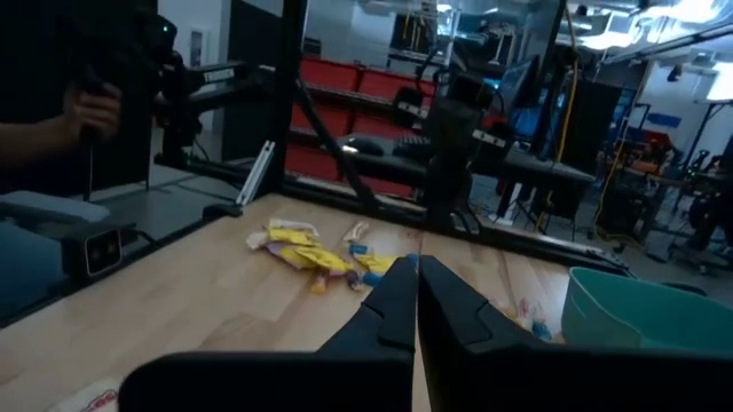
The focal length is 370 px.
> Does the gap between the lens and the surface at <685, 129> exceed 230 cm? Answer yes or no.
Yes.
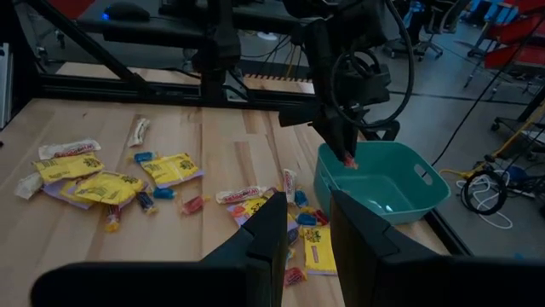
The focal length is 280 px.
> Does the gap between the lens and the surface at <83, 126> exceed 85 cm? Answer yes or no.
No.
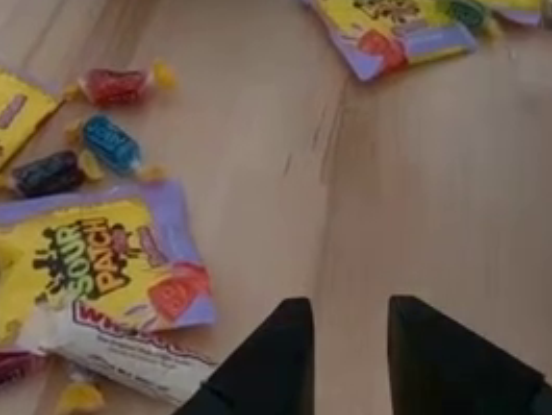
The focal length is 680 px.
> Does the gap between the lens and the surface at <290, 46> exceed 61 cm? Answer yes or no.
No.
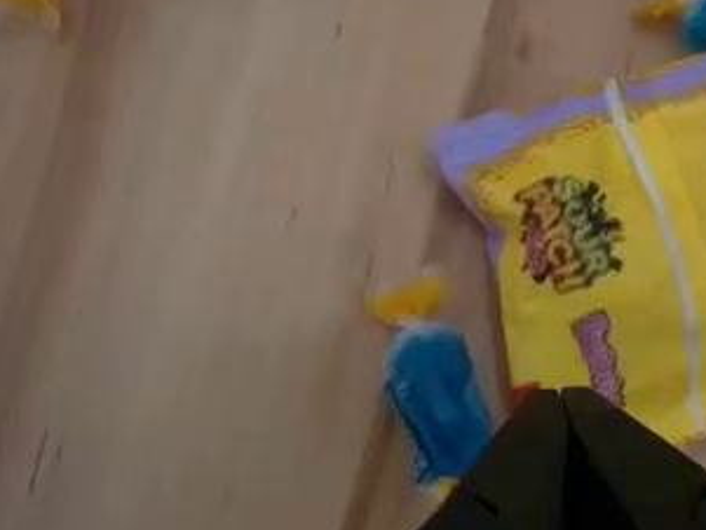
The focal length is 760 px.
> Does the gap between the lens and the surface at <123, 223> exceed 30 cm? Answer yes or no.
No.
